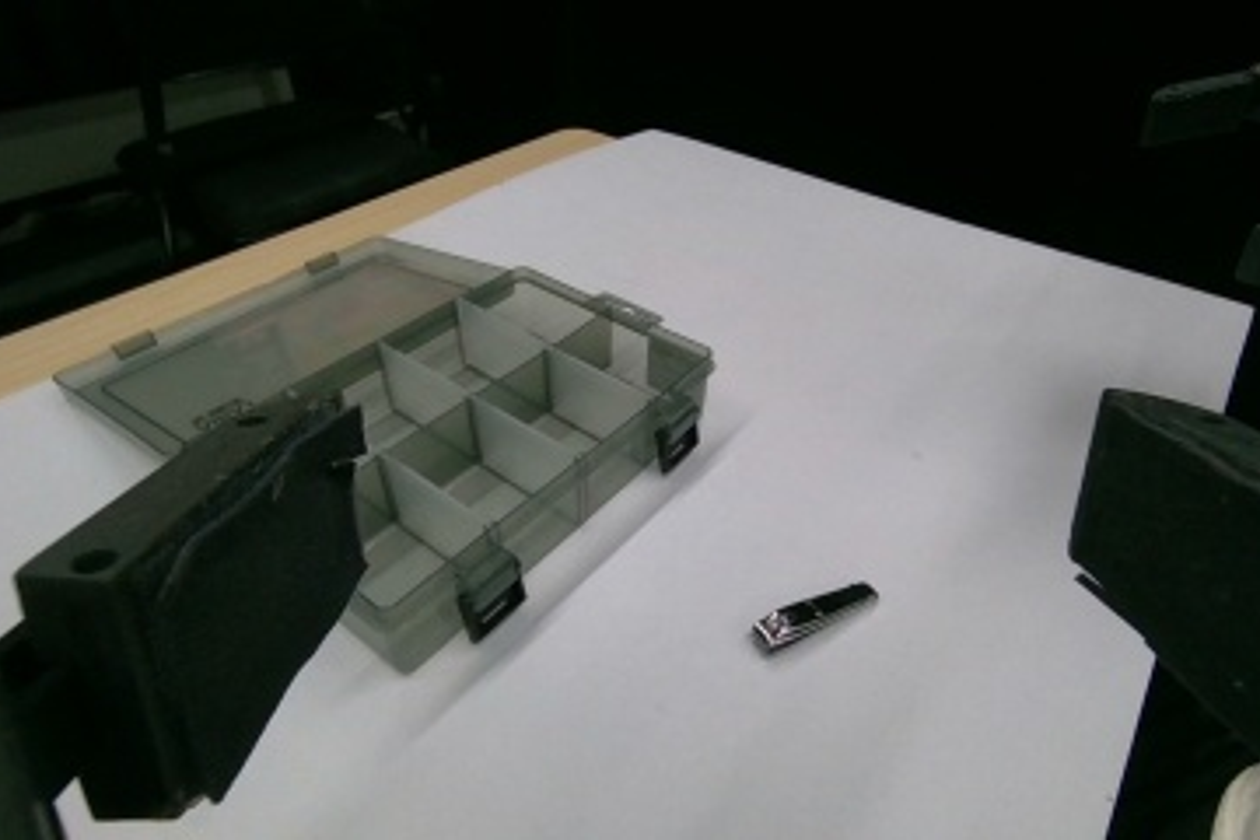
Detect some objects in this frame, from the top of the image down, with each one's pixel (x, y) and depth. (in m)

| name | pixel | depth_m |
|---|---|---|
| gray plastic compartment box | [502, 411] | 0.325 |
| silver nail clipper | [789, 624] | 0.287 |

